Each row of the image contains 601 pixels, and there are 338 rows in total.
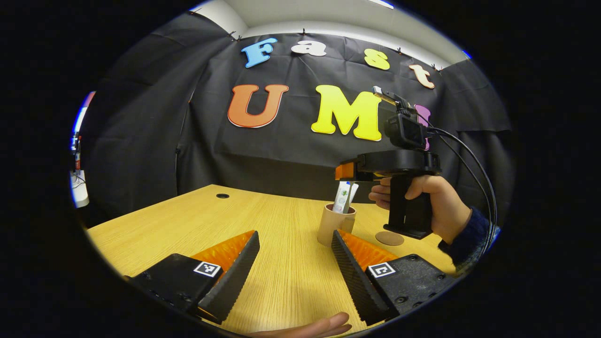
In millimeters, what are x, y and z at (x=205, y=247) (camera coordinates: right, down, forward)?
(-167, 152, 197)

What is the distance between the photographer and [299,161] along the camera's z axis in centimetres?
63.1

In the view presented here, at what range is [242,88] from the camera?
0.597 m

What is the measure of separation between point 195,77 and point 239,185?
0.750 m

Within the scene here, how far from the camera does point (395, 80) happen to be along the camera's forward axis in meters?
0.599

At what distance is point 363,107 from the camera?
0.609 meters

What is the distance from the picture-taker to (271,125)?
61.7 centimetres

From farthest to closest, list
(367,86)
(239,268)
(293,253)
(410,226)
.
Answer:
(367,86) > (293,253) > (410,226) > (239,268)

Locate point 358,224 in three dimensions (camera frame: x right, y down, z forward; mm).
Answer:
(181, 179, 404)

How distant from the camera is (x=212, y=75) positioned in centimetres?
55.4

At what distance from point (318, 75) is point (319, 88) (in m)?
0.097

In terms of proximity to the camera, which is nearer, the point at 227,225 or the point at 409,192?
the point at 409,192

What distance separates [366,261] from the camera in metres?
0.083

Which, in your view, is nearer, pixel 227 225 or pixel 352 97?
pixel 227 225

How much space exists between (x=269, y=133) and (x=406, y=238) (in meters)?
0.669

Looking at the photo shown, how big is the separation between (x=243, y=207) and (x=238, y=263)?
37.7cm

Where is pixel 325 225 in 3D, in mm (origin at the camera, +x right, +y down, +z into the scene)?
(55, 124, 290)

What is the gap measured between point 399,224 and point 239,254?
0.199m

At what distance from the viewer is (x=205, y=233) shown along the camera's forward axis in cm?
24.4

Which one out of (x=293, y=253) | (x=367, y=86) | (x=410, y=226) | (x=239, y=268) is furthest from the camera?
(x=367, y=86)

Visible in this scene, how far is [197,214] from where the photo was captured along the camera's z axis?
0.310 m

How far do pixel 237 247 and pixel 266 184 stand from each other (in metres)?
0.548

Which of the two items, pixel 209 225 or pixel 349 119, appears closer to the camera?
pixel 209 225
